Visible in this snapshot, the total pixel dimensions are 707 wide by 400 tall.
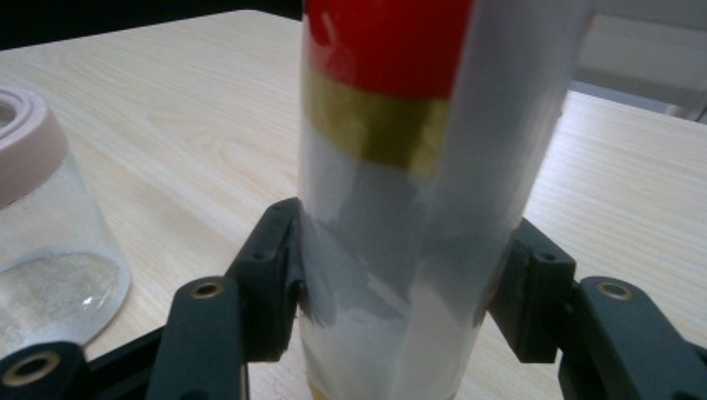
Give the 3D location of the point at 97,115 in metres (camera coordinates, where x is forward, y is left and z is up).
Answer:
(0.328, 0.233, 0.077)

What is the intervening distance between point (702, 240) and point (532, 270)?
23.4cm

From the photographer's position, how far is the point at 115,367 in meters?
0.059

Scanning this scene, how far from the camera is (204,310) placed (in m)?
0.061

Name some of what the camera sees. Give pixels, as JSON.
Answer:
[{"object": "red-and-white pouch", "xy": [409, 167]}]

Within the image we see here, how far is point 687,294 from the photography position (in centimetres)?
19.0

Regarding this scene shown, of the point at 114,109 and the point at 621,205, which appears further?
the point at 114,109

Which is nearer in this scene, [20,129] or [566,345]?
[566,345]

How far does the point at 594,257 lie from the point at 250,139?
0.843 feet

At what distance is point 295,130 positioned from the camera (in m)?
0.313

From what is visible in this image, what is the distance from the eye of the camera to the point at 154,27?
0.551m

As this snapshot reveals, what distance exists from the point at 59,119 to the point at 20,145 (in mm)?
265

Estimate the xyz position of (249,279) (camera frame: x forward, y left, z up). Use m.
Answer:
(0.071, 0.020, -0.015)

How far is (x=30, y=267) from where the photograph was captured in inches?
5.05

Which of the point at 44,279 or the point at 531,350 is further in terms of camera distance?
the point at 44,279

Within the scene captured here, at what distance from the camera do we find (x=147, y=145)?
29.0 centimetres

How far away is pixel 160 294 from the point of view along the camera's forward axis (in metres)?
0.180

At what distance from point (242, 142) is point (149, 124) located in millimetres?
94
